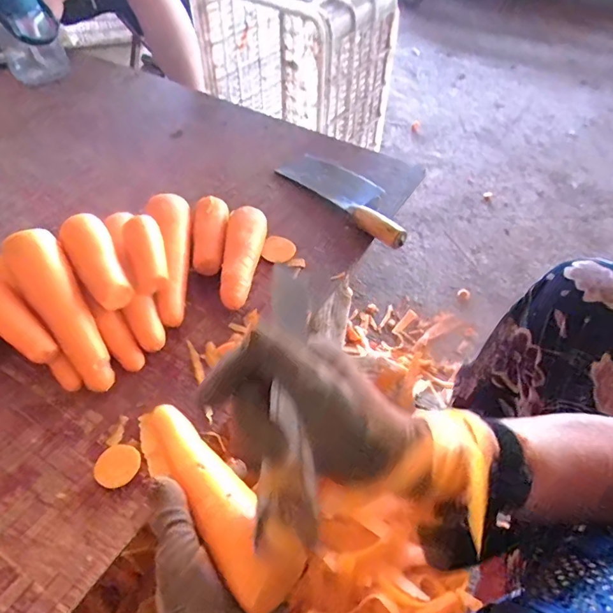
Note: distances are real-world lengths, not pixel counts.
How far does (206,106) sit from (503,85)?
3.748ft

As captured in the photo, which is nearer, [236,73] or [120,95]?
[120,95]

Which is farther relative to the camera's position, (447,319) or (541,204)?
(541,204)

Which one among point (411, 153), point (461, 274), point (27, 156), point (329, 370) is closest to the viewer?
point (329, 370)

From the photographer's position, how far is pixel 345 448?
0.261 m

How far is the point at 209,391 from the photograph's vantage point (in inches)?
10.18

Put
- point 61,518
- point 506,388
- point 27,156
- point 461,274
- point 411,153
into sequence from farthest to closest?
1. point 411,153
2. point 461,274
3. point 27,156
4. point 506,388
5. point 61,518

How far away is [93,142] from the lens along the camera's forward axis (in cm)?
80.3

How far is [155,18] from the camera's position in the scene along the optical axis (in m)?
1.146

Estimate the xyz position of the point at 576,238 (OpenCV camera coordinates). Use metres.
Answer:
(0.685, -0.172, 1.139)

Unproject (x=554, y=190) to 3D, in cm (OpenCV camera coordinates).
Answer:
(70.0, -32.6, 126.8)

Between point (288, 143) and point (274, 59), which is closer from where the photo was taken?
point (288, 143)

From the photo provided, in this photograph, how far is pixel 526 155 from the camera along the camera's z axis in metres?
1.365

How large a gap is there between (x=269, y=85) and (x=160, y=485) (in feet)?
3.816

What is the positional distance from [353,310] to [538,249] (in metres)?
0.465

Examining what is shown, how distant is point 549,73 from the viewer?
142.3cm

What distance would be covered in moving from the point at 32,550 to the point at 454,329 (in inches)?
33.33

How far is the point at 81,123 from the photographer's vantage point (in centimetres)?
83.6

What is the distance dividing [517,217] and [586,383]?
0.873m

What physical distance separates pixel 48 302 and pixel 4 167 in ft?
1.347

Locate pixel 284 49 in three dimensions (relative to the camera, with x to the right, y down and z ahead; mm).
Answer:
(-58, -675, 1180)

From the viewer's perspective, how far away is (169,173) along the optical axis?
76.3 centimetres

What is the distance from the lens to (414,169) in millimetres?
758
